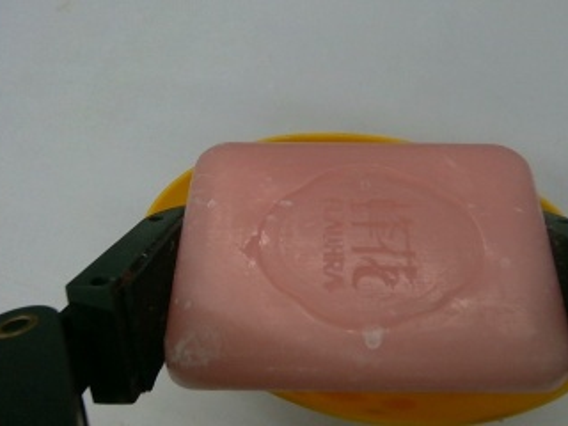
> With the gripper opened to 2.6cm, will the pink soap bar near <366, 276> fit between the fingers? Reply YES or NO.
NO
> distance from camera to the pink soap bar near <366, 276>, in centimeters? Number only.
7.1
